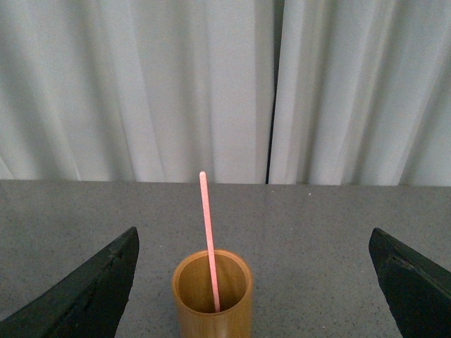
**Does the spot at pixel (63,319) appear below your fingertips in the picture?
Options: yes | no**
yes

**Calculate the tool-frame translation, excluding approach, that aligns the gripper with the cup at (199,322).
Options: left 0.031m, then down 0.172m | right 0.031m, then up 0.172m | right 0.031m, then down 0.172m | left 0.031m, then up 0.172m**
left 0.031m, then down 0.172m

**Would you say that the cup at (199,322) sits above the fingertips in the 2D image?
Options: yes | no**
no

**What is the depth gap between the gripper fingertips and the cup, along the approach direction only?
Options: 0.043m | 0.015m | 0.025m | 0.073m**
0.073m

